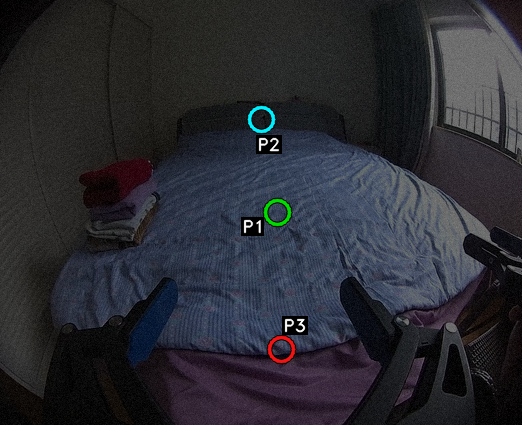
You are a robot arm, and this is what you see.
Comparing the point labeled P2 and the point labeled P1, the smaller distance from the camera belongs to the point labeled P1.
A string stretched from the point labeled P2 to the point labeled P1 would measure 1.71 m.
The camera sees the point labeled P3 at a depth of 0.25 m.
